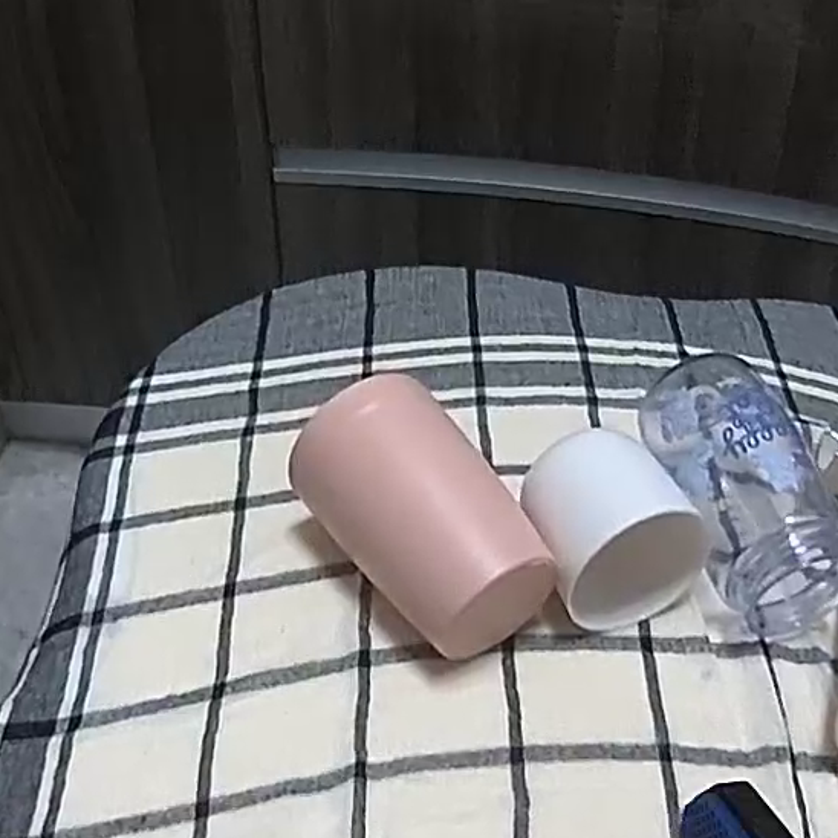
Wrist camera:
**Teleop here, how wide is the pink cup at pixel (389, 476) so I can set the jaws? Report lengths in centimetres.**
~6.4 centimetres

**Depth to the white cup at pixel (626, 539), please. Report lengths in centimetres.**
~34.3 centimetres

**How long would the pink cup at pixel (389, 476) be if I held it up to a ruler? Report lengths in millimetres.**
~119 millimetres

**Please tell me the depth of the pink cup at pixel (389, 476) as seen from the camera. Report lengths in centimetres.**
~36.4 centimetres

